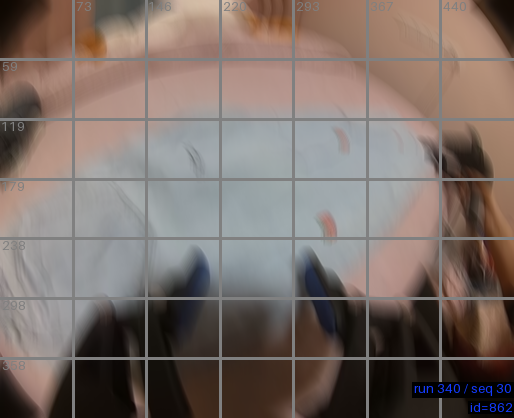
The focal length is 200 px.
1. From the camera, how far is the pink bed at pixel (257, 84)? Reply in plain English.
Looking through the camera, the pink bed at pixel (257, 84) is about 0.33 meters away.
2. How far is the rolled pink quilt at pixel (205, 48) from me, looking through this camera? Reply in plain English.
The rolled pink quilt at pixel (205, 48) appears at a camera distance of 0.41 meters.
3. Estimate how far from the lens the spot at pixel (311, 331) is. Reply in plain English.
In camera coordinates, the spot at pixel (311, 331) has a depth of 0.11 meters.
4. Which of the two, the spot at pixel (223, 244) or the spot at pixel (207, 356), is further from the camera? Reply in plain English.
Of the spot at pixel (223, 244) and the spot at pixel (207, 356), the one sitting further away is the spot at pixel (223, 244).
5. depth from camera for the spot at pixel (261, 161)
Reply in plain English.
The spot at pixel (261, 161) sits 0.18 meters from the camera.
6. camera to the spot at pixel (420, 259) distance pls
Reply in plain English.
The spot at pixel (420, 259) sits 0.15 meters from the camera.
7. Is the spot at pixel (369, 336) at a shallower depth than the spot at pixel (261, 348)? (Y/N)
Y
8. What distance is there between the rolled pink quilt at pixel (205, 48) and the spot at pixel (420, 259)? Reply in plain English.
Measured in 3D, the distance from the rolled pink quilt at pixel (205, 48) to the spot at pixel (420, 259) is 0.65 meters.
